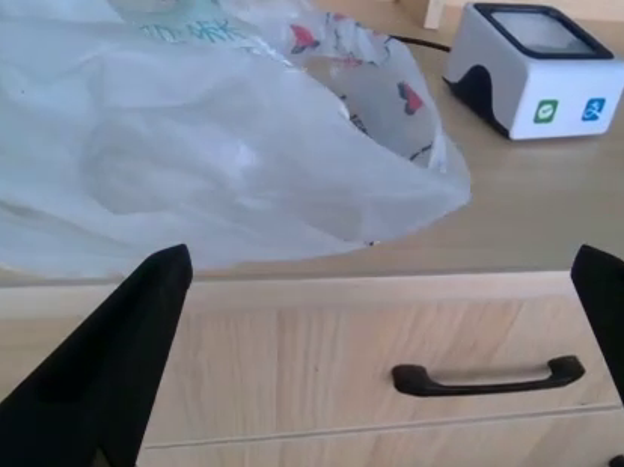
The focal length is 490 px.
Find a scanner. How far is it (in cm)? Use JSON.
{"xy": [529, 68], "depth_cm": 32.4}
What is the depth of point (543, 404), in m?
0.338
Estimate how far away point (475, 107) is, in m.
0.378
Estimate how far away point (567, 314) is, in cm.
27.7
